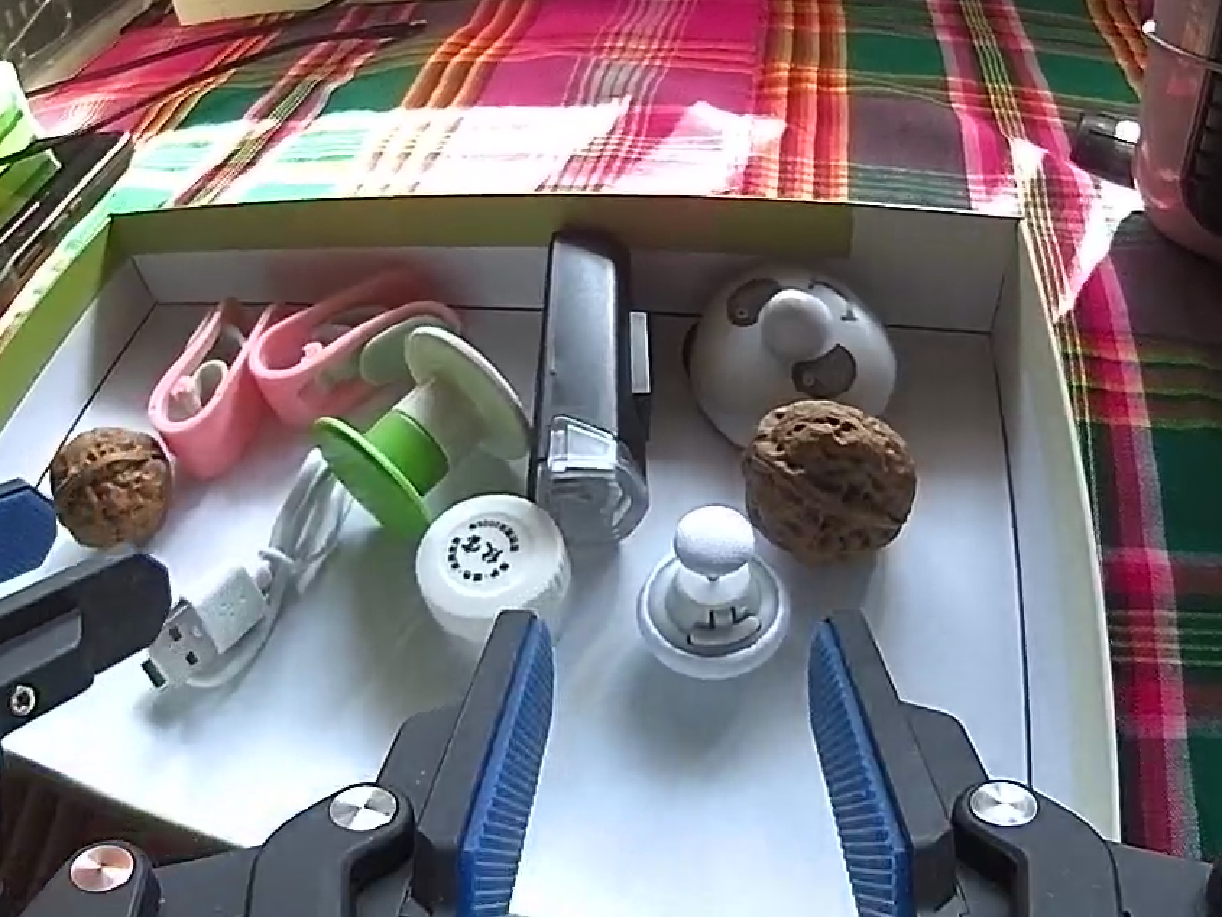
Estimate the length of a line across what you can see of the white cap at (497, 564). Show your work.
Real size ≈ 2.7 cm
Edges: (418, 587), (564, 545)
Apparent size = √((564 - 418)² + (587 - 545)²) = 152 px
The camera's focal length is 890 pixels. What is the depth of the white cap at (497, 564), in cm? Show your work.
Depth = focal length · real size / apparent size = 890 · 2.7 / 152 = 15.8 cm
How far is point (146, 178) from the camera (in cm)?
29.1
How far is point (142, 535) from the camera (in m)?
0.175
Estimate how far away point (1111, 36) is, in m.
0.317
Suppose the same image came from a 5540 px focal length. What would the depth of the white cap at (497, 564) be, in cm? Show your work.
Depth = focal length · real size / apparent size = 5540 · 2.7 / 152 = 98.4 cm
